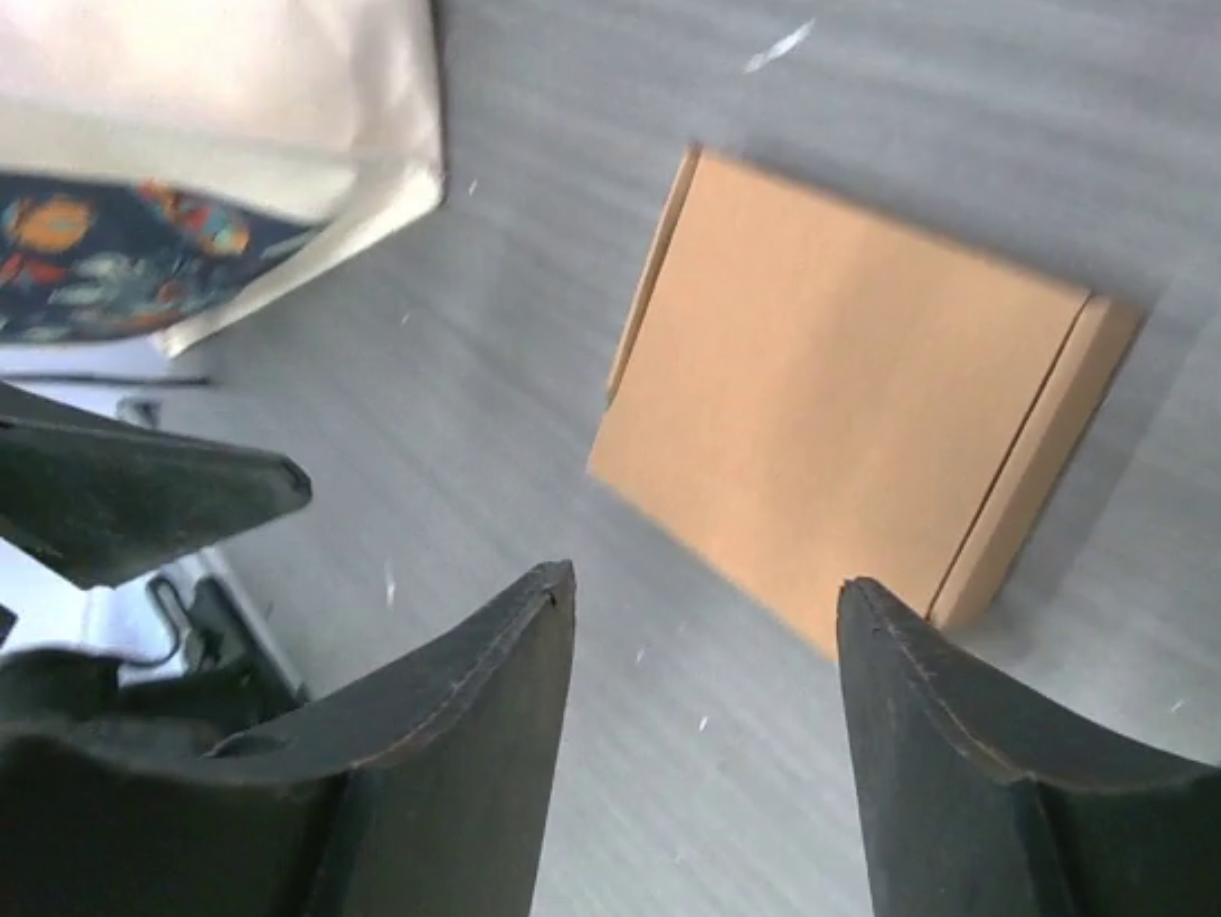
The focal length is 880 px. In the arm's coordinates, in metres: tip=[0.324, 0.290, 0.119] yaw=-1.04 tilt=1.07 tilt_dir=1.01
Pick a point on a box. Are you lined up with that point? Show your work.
Box: at (853, 394)
Spot straight below the gripper: (921, 564)
Gap right in the picture ≈ -0.018 m
Gap up in the picture ≈ 0.042 m
Picture right, in the arm's axes = (cos(yaw), sin(yaw)) = (cos(-1.04), sin(-1.04)) = (0.506, -0.862)
Picture up, in the arm's axes = (-sin(yaw), cos(yaw)) = (0.862, 0.506)
Move = gap right × picture right + gap up × picture up = -0.018 × (0.506, -0.862) + 0.042 × (0.862, 0.506) = (0.027, 0.037) m
New position = tip + move = (0.324, 0.290) + (0.027, 0.037) = (0.351, 0.327) m
Distance to move = √(0.027² + 0.037²) = 0.046 m
Lined up (within 0.02 m)? 0.046 ≥ 0.02, so no
